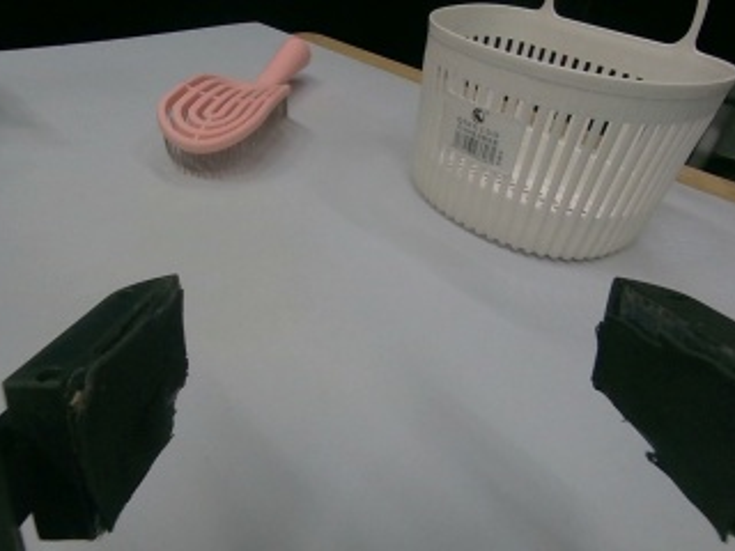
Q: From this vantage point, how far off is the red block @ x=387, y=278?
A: Not visible
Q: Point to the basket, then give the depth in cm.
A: x=566, y=132, 23.9 centimeters
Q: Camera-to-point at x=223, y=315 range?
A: 22.2 centimeters
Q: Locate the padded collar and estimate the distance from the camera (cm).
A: Padded collar not found
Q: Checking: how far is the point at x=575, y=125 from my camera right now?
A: 23.6 centimeters
